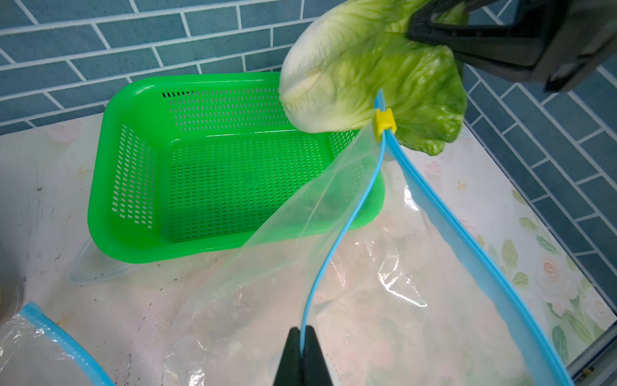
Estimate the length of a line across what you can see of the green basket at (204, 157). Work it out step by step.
Physical span ≈ 25.2 cm
Opposite edges: (215, 74), (226, 248)
Span in pixels = √((226 - 215)² + (248 - 74)²) = 174 px
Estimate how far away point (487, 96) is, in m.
0.499
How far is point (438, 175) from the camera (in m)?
0.449
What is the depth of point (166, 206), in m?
0.351
